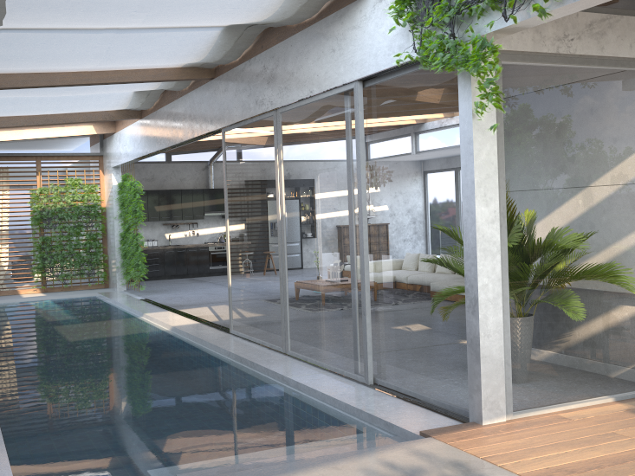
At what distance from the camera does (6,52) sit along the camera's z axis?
7.94 meters

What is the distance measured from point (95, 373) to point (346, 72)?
162 inches

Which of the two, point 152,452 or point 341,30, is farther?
point 341,30

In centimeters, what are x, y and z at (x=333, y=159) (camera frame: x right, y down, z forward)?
(15, -75, 733)

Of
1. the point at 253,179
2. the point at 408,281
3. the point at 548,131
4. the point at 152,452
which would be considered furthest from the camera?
the point at 253,179

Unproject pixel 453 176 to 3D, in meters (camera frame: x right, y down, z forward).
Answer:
(1.02, -0.46, 5.82)

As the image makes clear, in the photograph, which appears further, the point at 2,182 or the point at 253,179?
the point at 2,182

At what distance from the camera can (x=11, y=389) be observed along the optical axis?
7.47 meters

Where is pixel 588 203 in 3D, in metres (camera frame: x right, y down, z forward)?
(2.07, -0.26, 5.99)

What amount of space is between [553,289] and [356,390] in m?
1.94

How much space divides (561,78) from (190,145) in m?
13.4

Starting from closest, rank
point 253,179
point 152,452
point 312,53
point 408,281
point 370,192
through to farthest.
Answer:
point 152,452, point 408,281, point 370,192, point 312,53, point 253,179

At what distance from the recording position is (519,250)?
570 centimetres

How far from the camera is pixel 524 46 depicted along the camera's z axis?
18.4 feet

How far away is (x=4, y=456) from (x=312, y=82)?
4.45 metres

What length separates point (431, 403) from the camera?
6.20 metres

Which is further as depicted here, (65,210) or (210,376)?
(65,210)

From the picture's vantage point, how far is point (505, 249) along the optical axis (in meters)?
5.59

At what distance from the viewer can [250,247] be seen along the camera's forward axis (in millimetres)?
9402

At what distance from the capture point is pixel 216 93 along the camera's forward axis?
10236 mm

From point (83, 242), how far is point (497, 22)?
13.9 m

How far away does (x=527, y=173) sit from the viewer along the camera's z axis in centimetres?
572

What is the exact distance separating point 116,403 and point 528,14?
15.2 ft
